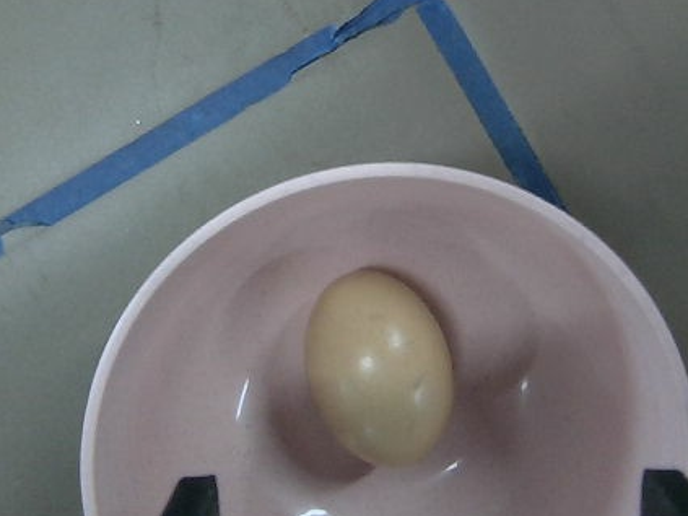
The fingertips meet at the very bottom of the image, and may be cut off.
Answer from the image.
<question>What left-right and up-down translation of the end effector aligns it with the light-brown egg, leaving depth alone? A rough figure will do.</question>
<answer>left 9 millimetres; up 14 millimetres</answer>
